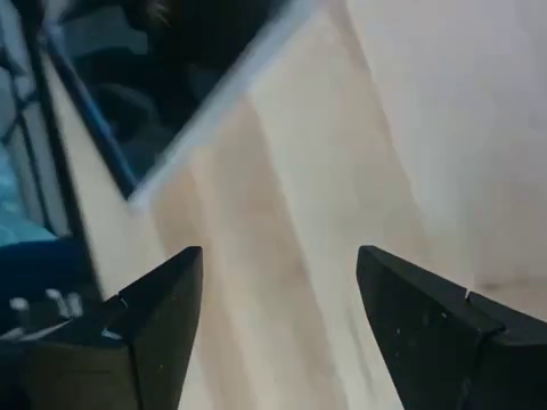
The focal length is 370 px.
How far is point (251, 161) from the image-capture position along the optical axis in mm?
156

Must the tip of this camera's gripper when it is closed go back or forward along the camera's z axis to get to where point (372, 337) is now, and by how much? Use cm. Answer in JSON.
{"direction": "forward", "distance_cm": 2.6}

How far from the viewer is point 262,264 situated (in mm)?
157

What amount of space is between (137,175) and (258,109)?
82mm

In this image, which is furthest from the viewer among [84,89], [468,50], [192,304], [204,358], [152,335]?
[84,89]

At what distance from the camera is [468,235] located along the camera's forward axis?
11.7 centimetres

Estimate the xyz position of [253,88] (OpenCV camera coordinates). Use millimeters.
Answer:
(-8, -48, 153)

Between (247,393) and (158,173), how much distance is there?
0.372 ft

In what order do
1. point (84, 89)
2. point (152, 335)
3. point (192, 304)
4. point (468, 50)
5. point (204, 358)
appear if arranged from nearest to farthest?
point (152, 335), point (192, 304), point (468, 50), point (204, 358), point (84, 89)

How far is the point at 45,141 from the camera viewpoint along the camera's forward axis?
0.792 ft

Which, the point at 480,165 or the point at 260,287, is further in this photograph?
the point at 260,287

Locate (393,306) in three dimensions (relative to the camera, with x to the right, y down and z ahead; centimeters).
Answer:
(2.8, 2.4, 8.9)

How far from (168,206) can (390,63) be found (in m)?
0.12

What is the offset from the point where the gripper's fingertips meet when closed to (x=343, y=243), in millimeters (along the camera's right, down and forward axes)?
(21, -5, 29)

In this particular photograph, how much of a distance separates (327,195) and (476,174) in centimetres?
4.9

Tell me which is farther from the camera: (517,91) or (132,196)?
(132,196)

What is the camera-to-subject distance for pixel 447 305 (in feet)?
0.24

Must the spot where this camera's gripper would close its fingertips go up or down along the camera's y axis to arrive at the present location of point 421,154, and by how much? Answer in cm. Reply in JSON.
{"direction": "up", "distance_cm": 3.5}

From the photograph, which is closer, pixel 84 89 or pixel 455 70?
pixel 455 70

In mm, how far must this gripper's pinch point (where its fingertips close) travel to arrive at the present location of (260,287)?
53

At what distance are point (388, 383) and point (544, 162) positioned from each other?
0.09m

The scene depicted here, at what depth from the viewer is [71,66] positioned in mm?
219

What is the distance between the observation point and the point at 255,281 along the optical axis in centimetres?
16.0

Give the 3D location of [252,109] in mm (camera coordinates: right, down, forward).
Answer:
(-9, -39, 154)

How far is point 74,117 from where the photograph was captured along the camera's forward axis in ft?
0.73

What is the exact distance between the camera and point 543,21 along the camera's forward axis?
104mm
